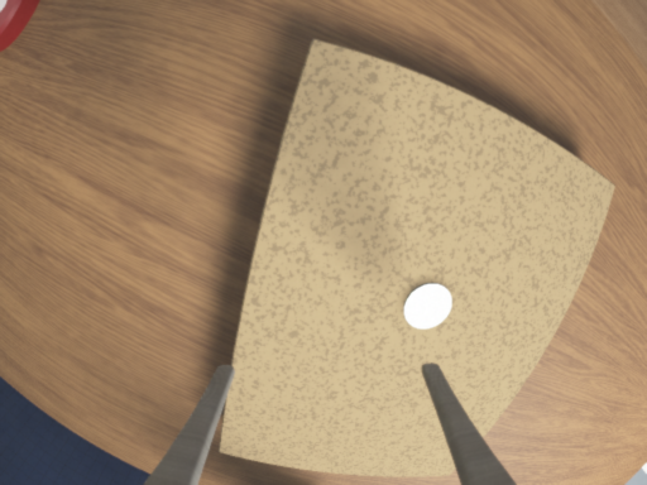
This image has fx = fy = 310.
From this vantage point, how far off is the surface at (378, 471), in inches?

7.3 inches.

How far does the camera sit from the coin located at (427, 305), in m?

0.141 metres.

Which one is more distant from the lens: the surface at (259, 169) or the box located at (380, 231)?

The surface at (259, 169).

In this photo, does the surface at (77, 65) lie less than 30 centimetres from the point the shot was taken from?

Yes.

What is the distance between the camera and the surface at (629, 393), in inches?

9.3 inches.

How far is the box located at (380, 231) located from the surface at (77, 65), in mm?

201 millimetres.

